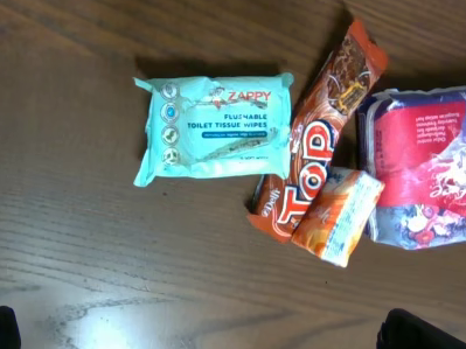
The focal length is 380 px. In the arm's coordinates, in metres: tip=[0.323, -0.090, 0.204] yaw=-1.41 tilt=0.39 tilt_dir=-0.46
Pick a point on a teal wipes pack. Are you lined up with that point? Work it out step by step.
Teal wipes pack: pixel (218, 119)
Going straight down, the gripper lands at: (133, 200)
Offset right in the image ≈ 0.060 m
Offset up in the image ≈ 0.062 m
Image right, in the arm's axes = (cos(yaw), sin(yaw)) = (cos(-1.41), sin(-1.41)) = (0.160, -0.987)
Image up, in the arm's axes = (-sin(yaw), cos(yaw)) = (0.987, 0.160)
Move = offset right * image right + offset up * image up = 0.060 * (0.160, -0.987) + 0.062 * (0.987, 0.160) = (0.071, -0.049) m
Goal = tip + move = (0.323, -0.090) + (0.071, -0.049) = (0.394, -0.139) m
Distance to move = sqrt(0.071^2 + (-0.049)^2) = 0.086 m
Lined up (within 0.02 m)? 0.086 >= 0.02, so no
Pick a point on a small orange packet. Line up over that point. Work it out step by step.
Small orange packet: pixel (327, 234)
Going straight down, the gripper lands at: (133, 200)
Offset right in the image ≈ 0.142 m
Offset up in the image ≈ -0.022 m
Image right, in the arm's axes = (cos(yaw), sin(yaw)) = (cos(-1.41), sin(-1.41)) = (0.160, -0.987)
Image up, in the arm's axes = (-sin(yaw), cos(yaw)) = (0.987, 0.160)
Move = offset right * image right + offset up * image up = 0.142 * (0.160, -0.987) + (-0.022) * (0.987, 0.160) = (0.001, -0.144) m
Goal = tip + move = (0.323, -0.090) + (0.001, -0.144) = (0.324, -0.234) m
Distance to move = sqrt(0.001^2 + (-0.144)^2) = 0.144 m
Lined up before the move (within 0.02 m)? 0.144 >= 0.02, so no
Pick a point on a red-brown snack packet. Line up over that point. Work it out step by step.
Red-brown snack packet: pixel (350, 72)
Going straight down, the gripper lands at: (133, 200)
Offset right in the image ≈ 0.164 m
Offset up in the image ≈ 0.101 m
Image right, in the arm's axes = (cos(yaw), sin(yaw)) = (cos(-1.41), sin(-1.41)) = (0.160, -0.987)
Image up, in the arm's axes = (-sin(yaw), cos(yaw)) = (0.987, 0.160)
Move = offset right * image right + offset up * image up = 0.164 * (0.160, -0.987) + 0.101 * (0.987, 0.160) = (0.126, -0.146) m
Goal = tip + move = (0.323, -0.090) + (0.126, -0.146) = (0.449, -0.236) m
Distance to move = sqrt(0.126^2 + (-0.146)^2) = 0.193 m
Lined up before the move (within 0.02 m)? 0.193 >= 0.02, so no
